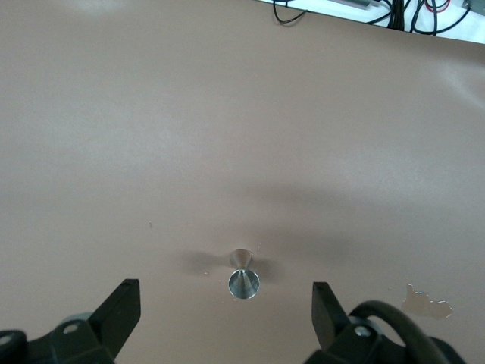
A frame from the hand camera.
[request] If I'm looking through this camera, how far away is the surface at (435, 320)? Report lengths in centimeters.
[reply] 60.1cm
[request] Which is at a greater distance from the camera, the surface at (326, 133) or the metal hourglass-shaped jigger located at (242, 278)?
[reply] the surface at (326, 133)
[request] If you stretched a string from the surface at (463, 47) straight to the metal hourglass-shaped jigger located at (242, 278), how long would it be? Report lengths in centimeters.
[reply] 60.0cm
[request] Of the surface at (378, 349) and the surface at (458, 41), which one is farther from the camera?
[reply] the surface at (458, 41)
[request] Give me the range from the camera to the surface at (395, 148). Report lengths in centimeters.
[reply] 57.0cm
